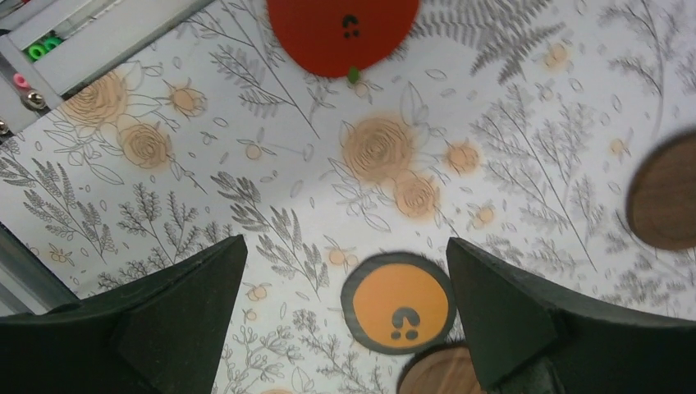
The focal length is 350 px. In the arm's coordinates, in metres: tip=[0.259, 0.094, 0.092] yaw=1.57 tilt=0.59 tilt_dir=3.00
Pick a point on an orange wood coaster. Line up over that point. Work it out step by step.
Orange wood coaster: pixel (661, 209)
Where the gripper would land: (334, 193)
Offset right in the picture ≈ 0.228 m
Offset up in the picture ≈ -0.014 m
Picture right, in the arm's axes = (cos(yaw), sin(yaw)) = (cos(1.57), sin(1.57)) = (0.001, 1.000)
Picture up, in the arm's axes = (-sin(yaw), cos(yaw)) = (-1.000, 0.001)
Move = offset right × picture right + offset up × picture up = 0.228 × (0.001, 1.000) + (-0.014) × (-1.000, 0.001) = (0.014, 0.228) m
New position = tip + move = (0.259, 0.094) + (0.014, 0.228) = (0.273, 0.322) m
Length of the move = √(0.014² + 0.228²) = 0.228 m
Lined up to begin with (within 0.02 m)? 0.228 ≥ 0.02, so no
